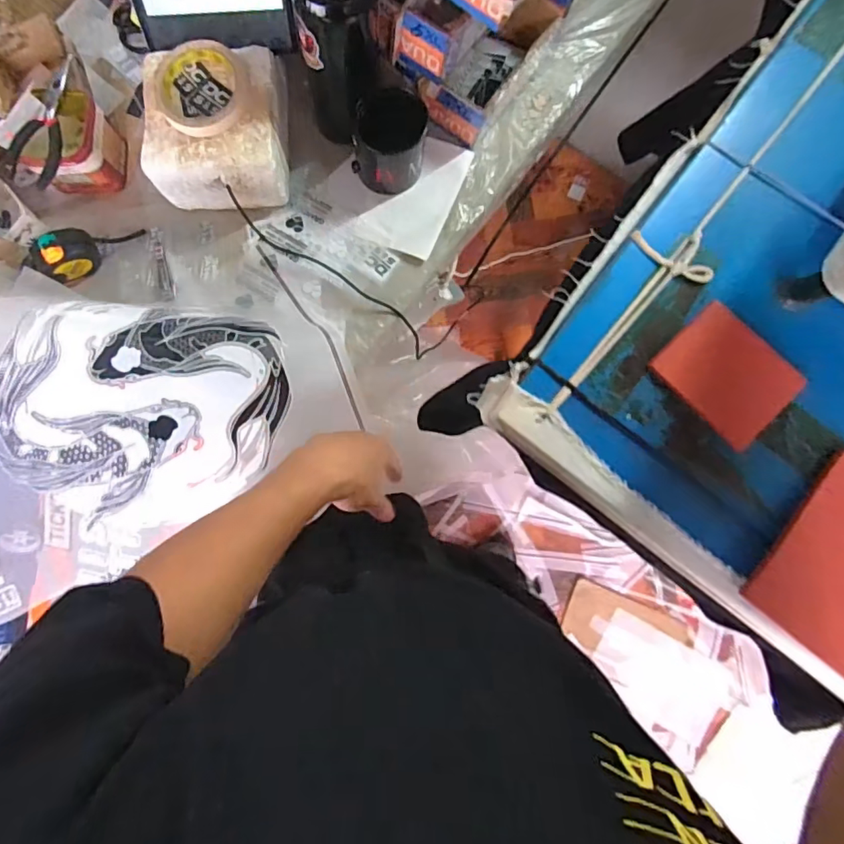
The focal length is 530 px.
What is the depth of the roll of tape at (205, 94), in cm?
54.3
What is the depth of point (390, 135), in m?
0.56
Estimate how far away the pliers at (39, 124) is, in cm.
56.6
